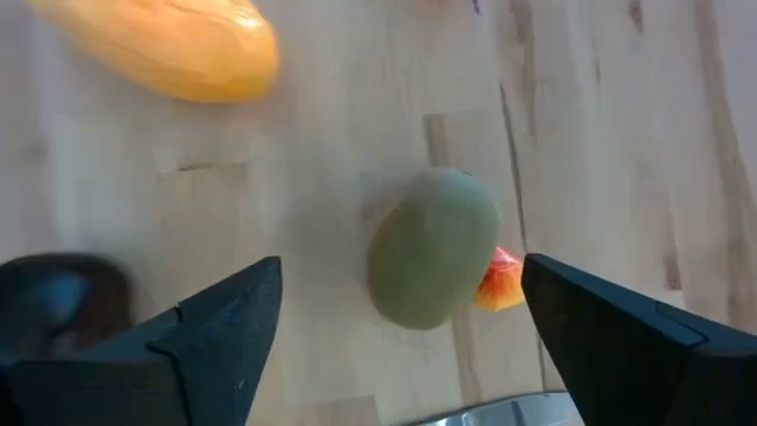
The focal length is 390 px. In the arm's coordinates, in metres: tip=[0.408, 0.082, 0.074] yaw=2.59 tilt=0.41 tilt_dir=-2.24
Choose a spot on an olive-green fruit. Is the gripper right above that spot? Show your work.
Olive-green fruit: pixel (432, 246)
Where the gripper would land: (396, 263)
Offset right in the image: about 0.013 m
Offset up in the image: about 0.007 m
Image right, in the arm's axes = (cos(yaw), sin(yaw)) = (cos(2.59), sin(2.59)) = (-0.852, 0.524)
Image up, in the arm's axes = (-sin(yaw), cos(yaw)) = (-0.524, -0.852)
Move = offset right * image right + offset up * image up = 0.013 * (-0.852, 0.524) + 0.007 * (-0.524, -0.852) = (-0.015, 0.001) m
Goal = tip + move = (0.408, 0.082) + (-0.015, 0.001) = (0.393, 0.083) m
Length of the move = sqrt((-0.015)^2 + 0.001^2) = 0.015 m
Lined up (within 0.02 m)? 0.015 < 0.02, so yes
